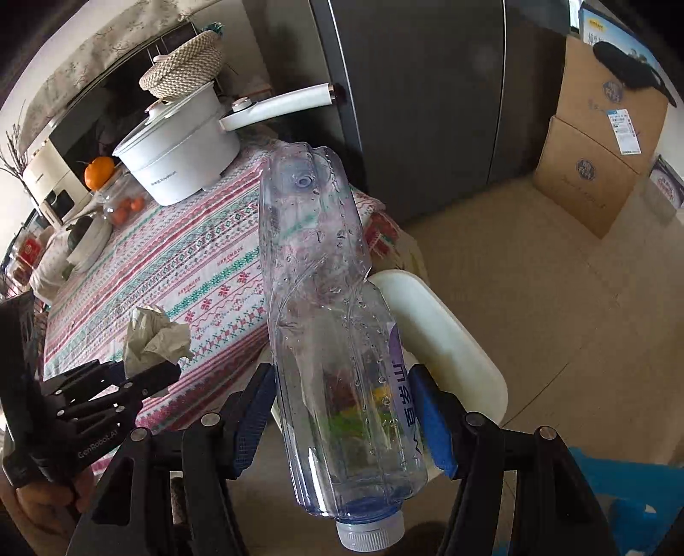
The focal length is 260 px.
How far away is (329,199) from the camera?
159 mm

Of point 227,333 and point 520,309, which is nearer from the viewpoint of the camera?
point 227,333

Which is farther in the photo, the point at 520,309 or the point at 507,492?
the point at 520,309

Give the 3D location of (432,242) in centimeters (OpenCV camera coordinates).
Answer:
(22.9, -14.9, 64.0)

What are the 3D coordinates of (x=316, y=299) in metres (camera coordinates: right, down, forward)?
(-0.013, -0.001, 0.122)

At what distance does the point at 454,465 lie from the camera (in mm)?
62

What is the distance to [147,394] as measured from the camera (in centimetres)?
13.4

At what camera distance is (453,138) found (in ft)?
1.559

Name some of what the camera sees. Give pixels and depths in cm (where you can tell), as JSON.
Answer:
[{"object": "dark fridge", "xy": [428, 107], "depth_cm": 38.9}, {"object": "crushed clear plastic bottle", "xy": [338, 342]}]

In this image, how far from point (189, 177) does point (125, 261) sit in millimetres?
214

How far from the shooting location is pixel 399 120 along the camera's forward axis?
396 mm

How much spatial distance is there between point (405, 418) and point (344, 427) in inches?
1.00

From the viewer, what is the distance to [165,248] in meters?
0.367

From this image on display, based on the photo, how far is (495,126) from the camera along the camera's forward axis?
487 mm

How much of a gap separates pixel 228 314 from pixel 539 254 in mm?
742

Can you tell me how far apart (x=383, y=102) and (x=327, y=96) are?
100 millimetres

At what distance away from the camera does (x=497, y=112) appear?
448 millimetres

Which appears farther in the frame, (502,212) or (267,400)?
(502,212)
